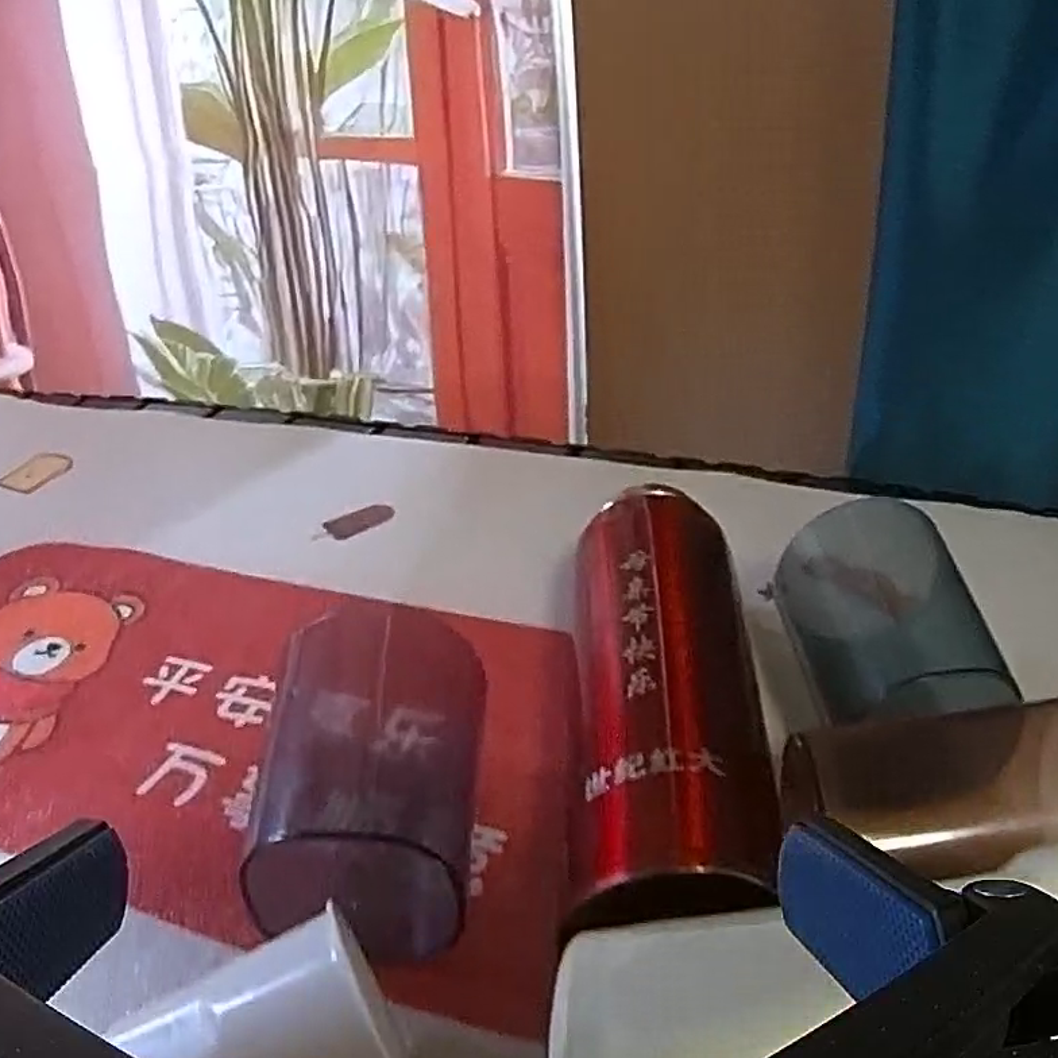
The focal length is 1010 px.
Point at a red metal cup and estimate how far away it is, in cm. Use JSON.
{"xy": [676, 822], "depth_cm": 24.4}
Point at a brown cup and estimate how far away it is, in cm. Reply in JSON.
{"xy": [961, 791], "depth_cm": 24.6}
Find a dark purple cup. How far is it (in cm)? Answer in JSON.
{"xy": [369, 773], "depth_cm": 27.3}
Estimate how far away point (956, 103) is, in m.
0.358
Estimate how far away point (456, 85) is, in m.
0.659
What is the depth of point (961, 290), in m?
0.416
